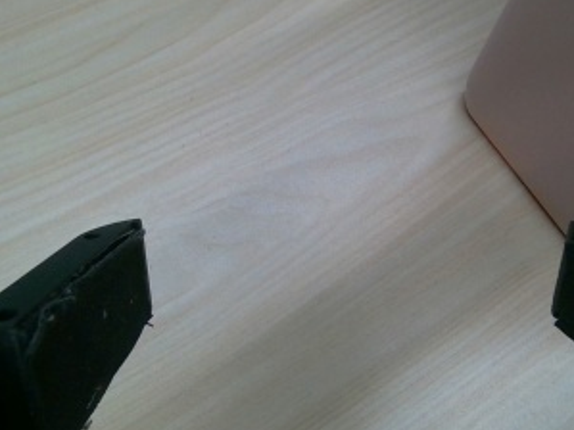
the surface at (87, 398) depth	7.2 centimeters
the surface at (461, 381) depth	16.2 centimeters
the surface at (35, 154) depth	20.5 centimeters
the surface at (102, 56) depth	22.5 centimeters
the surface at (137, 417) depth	16.3 centimeters
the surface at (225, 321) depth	17.4 centimeters
